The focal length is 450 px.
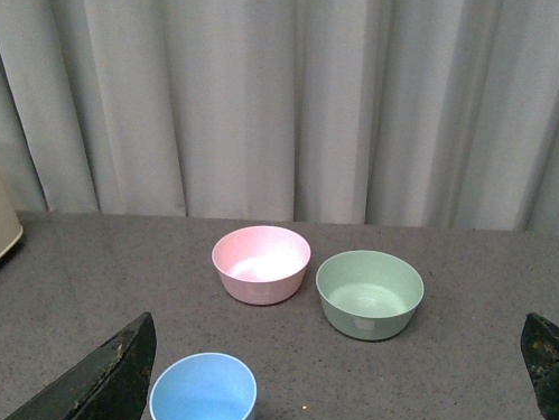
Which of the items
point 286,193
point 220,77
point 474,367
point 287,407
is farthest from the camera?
point 286,193

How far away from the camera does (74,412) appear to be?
69mm

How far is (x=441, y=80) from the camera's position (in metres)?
0.600

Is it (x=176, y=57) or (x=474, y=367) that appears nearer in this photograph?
(x=474, y=367)

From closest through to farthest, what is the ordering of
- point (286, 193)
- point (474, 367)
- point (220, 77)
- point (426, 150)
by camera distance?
point (474, 367)
point (220, 77)
point (426, 150)
point (286, 193)

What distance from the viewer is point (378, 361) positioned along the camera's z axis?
45.3cm

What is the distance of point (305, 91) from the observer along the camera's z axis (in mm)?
636

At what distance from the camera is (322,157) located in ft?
2.201

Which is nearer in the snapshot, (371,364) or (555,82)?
(371,364)

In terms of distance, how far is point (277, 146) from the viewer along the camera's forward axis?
2.135 ft

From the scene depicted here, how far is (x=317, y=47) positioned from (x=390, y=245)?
29.5 cm

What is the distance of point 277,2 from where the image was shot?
559mm

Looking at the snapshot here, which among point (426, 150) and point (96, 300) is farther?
point (426, 150)

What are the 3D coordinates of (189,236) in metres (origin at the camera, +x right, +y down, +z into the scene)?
(-0.133, 0.041, 0.670)

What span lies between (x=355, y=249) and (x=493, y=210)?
0.799 feet

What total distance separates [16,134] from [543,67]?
2.469ft

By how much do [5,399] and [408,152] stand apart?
1.913ft

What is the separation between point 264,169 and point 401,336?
1.029ft

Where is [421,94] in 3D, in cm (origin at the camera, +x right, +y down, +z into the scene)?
(20.0, -16.2, 62.5)

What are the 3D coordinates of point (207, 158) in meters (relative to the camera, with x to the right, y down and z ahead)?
(-0.108, -0.077, 0.681)

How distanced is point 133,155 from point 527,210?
613 millimetres

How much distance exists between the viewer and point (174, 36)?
0.603 meters

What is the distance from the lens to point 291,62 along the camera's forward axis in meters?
0.604
